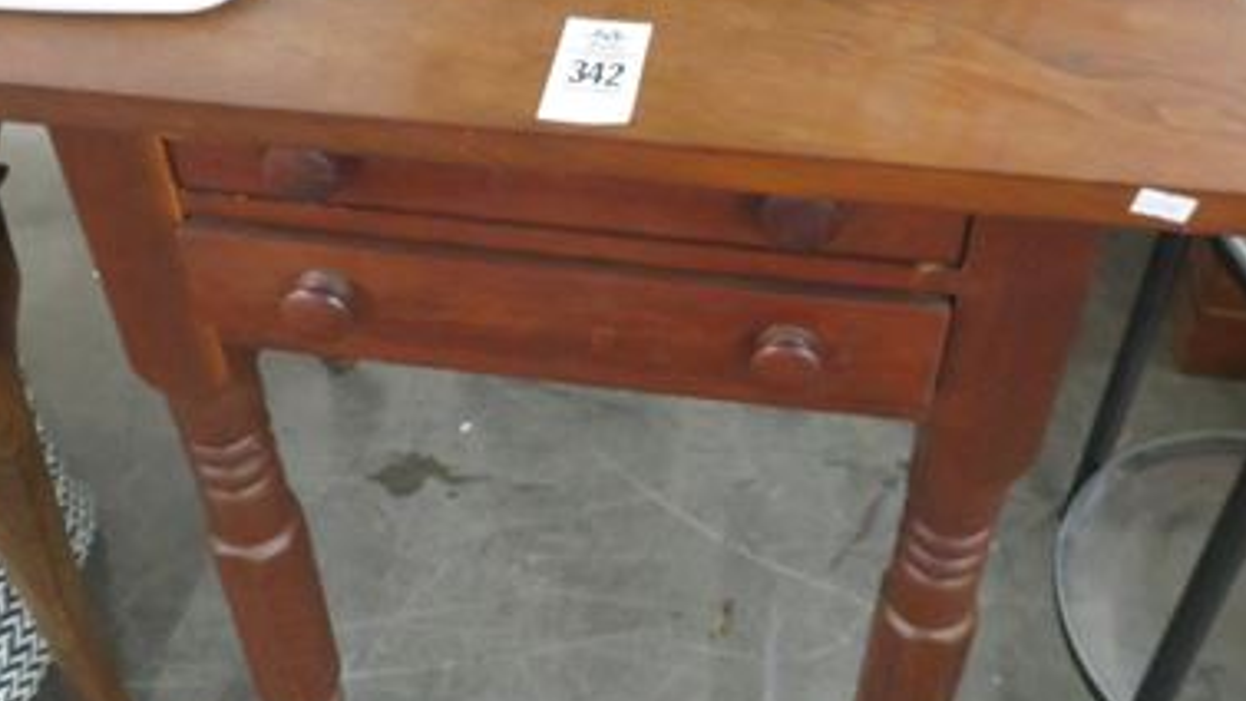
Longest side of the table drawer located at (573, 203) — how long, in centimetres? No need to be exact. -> 44 cm
